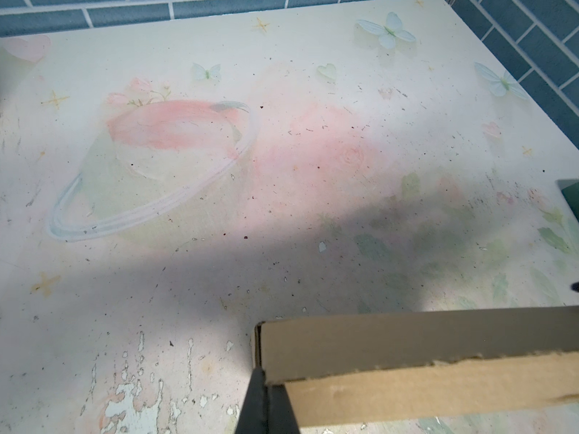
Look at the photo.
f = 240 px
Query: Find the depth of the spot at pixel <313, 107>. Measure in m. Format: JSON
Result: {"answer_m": 0.393}
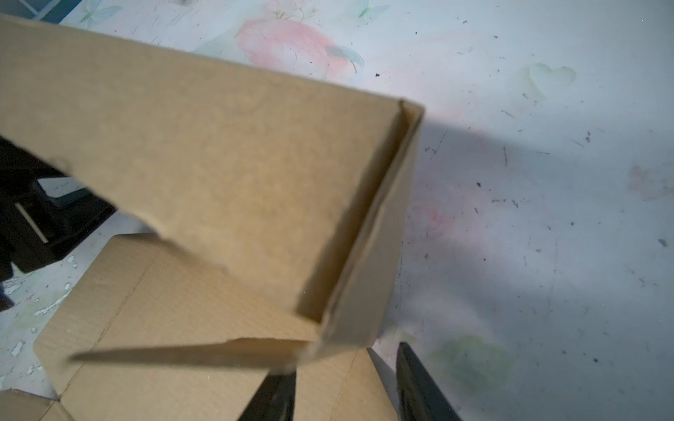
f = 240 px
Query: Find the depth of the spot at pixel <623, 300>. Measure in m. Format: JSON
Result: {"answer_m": 0.145}
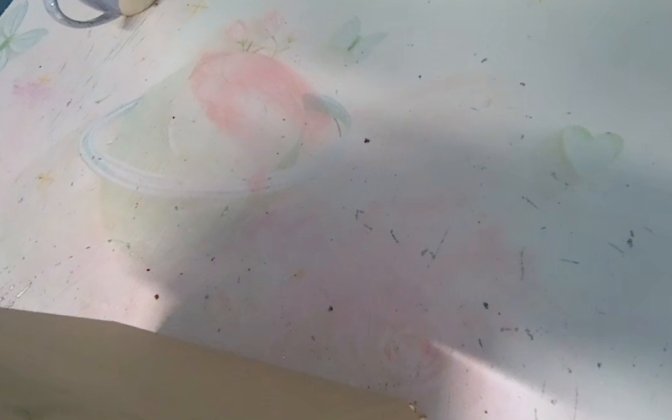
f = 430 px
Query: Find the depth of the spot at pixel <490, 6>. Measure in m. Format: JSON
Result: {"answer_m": 0.334}
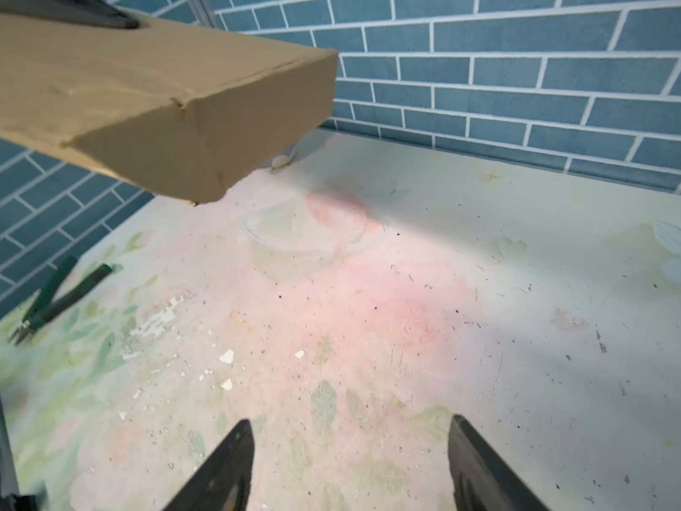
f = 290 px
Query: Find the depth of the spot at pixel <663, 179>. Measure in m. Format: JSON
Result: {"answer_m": 0.370}
